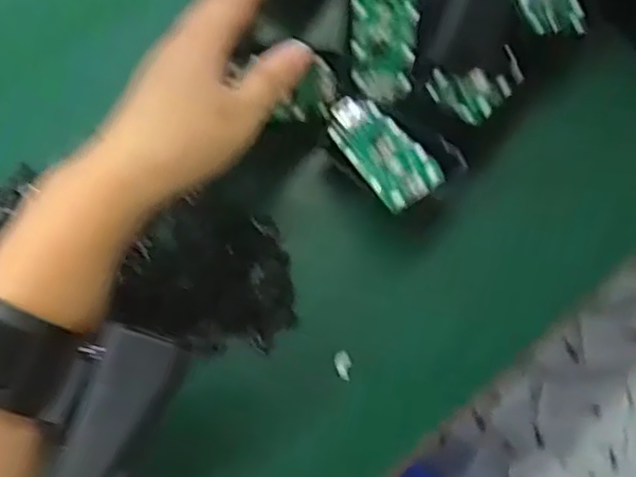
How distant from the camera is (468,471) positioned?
599mm

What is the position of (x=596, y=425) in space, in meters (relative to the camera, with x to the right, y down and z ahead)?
(0.239, 0.162, 0.600)

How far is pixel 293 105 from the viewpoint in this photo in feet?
1.214

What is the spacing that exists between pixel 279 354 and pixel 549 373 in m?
0.336

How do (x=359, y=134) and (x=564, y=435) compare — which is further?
(x=564, y=435)

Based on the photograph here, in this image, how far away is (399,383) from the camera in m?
0.362

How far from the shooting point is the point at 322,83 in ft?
1.236

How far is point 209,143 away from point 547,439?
0.450 meters

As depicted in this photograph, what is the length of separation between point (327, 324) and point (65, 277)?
15.1cm

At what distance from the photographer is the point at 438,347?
36.8 centimetres

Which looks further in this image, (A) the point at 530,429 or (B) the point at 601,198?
(A) the point at 530,429

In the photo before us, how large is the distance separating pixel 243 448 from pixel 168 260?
0.106m

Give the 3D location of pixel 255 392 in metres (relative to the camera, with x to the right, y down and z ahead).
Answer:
(-0.033, 0.081, 0.359)

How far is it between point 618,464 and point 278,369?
0.382 m

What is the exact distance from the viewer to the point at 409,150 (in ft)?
1.167

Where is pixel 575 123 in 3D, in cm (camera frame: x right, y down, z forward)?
(14.0, -6.3, 38.3)

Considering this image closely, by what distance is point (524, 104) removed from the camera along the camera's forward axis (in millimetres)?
387

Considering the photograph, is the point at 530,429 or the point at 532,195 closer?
the point at 532,195

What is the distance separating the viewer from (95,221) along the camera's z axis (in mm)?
265

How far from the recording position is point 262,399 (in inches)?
14.11

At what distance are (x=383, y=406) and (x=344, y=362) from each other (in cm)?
3.0
